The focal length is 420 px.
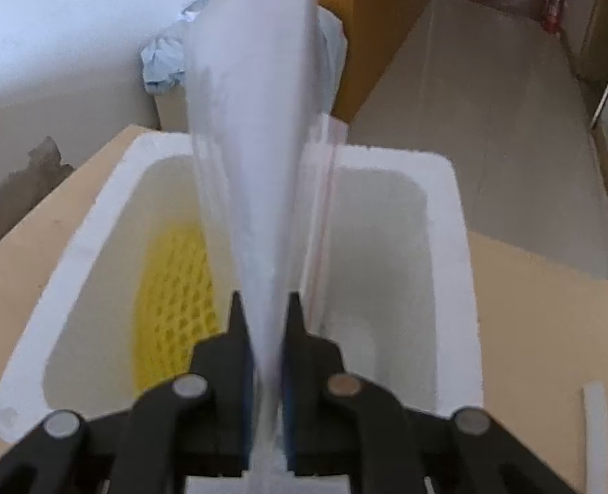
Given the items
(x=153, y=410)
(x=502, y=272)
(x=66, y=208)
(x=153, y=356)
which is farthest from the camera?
(x=66, y=208)

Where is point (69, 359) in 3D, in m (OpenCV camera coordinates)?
(-0.091, 0.047, 0.143)

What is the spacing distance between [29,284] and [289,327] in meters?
0.35

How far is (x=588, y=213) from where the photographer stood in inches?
57.27

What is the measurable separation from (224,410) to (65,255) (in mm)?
127

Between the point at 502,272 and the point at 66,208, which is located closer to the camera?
the point at 502,272

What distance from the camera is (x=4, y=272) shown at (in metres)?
0.34

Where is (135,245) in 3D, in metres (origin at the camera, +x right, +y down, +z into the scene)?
(-0.081, 0.001, 0.189)

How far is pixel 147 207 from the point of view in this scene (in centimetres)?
19.7

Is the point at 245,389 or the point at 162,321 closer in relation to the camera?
the point at 245,389

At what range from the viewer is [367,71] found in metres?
1.76

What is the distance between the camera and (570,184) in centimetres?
156.7

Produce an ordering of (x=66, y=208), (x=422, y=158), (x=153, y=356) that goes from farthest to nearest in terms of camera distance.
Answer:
1. (x=66, y=208)
2. (x=422, y=158)
3. (x=153, y=356)

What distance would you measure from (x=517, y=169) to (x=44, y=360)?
1840 millimetres

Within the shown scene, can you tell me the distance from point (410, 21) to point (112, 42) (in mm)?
2002

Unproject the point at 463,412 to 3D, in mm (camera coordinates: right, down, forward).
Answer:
(32, 33, 74)

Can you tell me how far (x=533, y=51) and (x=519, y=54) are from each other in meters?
0.19

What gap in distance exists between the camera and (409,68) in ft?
7.00

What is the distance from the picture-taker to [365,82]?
1794mm

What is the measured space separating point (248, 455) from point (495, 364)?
0.29m

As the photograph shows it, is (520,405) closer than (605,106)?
Yes

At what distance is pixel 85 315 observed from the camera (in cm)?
15.5

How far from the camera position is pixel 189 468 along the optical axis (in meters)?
0.07
